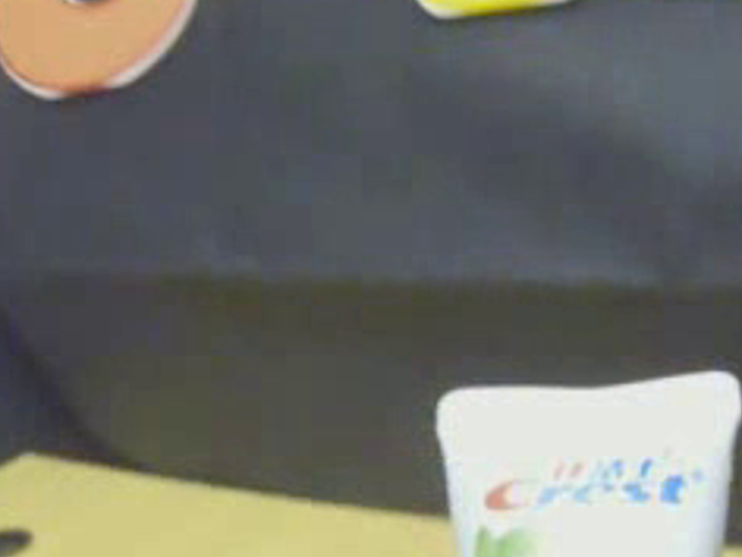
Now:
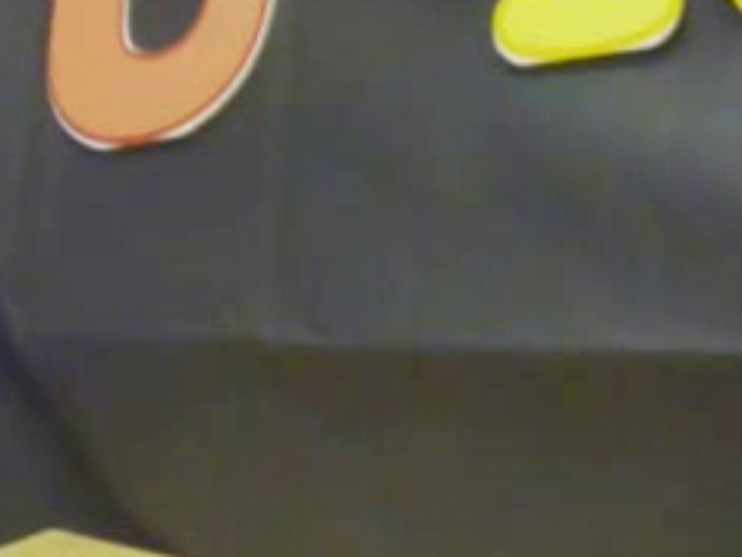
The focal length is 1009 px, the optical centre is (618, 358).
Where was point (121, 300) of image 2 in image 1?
[77, 243]
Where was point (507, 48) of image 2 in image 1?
[427, 1]
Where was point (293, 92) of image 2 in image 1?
[225, 42]
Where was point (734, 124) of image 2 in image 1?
[638, 74]
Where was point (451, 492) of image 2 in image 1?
[393, 413]
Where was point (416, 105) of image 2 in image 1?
[342, 54]
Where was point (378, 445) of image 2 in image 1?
[325, 372]
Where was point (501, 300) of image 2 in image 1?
[429, 238]
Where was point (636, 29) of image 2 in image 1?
out of view
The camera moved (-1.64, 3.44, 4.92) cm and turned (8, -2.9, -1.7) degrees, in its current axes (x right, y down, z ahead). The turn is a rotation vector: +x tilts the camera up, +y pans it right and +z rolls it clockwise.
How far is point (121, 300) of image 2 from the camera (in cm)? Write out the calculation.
Match in image 1: (77, 243)
Lens distortion: too large to triangulate
Estimated depth: about 65.8 cm
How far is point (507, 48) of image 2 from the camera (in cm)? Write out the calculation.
Match in image 1: (427, 1)
Lens distortion: too large to triangulate
Estimated depth: about 53.0 cm
